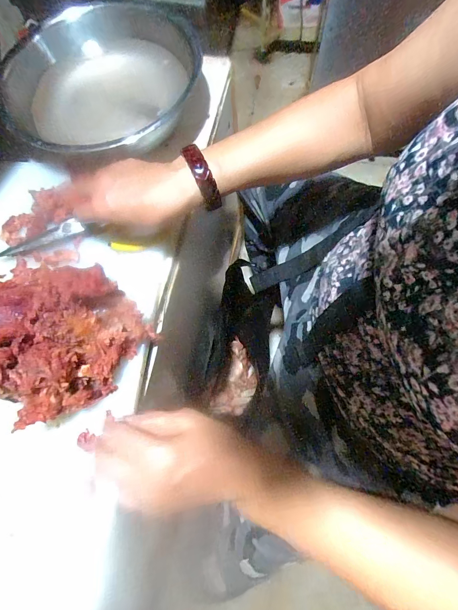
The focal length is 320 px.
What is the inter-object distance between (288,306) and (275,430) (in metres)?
0.183

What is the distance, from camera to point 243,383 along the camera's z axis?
0.966m

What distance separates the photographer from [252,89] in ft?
4.341

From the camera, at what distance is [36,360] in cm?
27.5

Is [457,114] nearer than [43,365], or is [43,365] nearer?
[457,114]

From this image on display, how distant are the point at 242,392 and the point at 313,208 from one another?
60.4 centimetres

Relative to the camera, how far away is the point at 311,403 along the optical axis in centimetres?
43.8

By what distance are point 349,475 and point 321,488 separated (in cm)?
12.9

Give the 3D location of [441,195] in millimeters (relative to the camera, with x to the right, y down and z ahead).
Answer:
(137, -71, 201)

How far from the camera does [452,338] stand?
192 millimetres

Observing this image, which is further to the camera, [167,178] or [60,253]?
[60,253]

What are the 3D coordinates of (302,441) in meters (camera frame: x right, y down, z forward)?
(0.095, 0.175, 0.431)

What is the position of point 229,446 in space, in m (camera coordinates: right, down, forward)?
(0.001, 0.114, 0.272)

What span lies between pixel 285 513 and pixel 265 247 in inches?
24.47

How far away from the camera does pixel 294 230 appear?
58.1cm

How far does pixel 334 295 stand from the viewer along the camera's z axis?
37.3cm

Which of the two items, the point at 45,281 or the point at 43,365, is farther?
the point at 45,281

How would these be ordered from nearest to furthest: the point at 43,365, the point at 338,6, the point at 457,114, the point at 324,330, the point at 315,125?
the point at 457,114 < the point at 43,365 < the point at 315,125 < the point at 324,330 < the point at 338,6

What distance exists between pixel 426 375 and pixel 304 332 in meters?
0.265

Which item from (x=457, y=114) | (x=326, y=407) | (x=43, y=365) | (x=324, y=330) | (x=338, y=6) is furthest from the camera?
(x=338, y=6)

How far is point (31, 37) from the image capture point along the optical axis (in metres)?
0.413

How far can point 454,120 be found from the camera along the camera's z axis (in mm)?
198

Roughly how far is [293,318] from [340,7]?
89.9 cm
